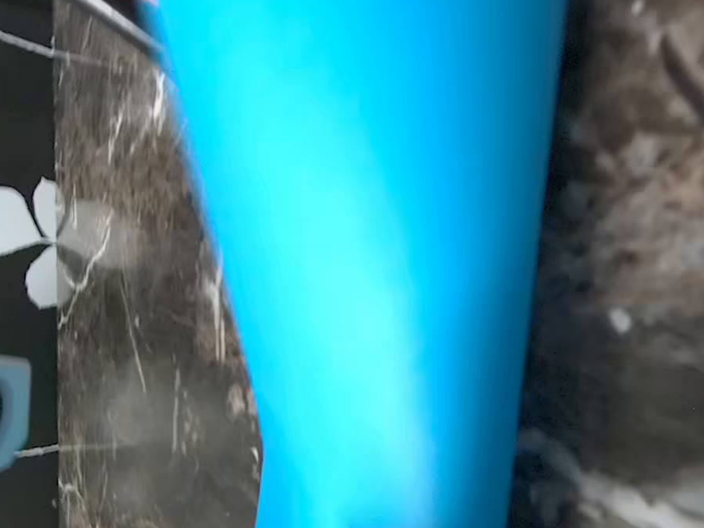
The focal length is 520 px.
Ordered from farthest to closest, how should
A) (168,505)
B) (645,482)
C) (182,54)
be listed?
(168,505) → (182,54) → (645,482)

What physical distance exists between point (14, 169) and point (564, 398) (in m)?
0.681

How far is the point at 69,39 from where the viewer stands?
1.697ft

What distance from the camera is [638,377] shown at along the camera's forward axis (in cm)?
7.3

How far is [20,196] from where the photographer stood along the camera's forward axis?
61.7 centimetres

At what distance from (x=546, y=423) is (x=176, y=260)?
198 millimetres

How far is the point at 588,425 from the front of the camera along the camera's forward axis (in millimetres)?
78

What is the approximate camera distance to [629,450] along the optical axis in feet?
0.239

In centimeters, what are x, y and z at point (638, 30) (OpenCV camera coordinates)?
(4.2, -3.1, 8.0)

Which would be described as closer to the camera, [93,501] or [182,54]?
[182,54]

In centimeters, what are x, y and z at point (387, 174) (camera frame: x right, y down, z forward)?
(0.5, -1.1, 7.5)

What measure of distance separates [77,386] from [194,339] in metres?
0.303

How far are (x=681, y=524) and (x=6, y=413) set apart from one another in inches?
6.71

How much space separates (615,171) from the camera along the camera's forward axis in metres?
0.080

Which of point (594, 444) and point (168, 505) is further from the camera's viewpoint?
point (168, 505)

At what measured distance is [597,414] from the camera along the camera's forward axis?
0.077 meters

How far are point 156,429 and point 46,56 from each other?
542 millimetres

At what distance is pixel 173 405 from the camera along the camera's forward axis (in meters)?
0.245

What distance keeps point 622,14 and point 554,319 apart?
0.142 ft

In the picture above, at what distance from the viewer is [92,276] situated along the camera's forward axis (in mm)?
410

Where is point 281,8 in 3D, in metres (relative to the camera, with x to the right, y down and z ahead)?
(-0.009, -0.032, 0.078)

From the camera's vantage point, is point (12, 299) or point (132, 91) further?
point (12, 299)

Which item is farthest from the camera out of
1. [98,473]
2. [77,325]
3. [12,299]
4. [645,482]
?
[12,299]
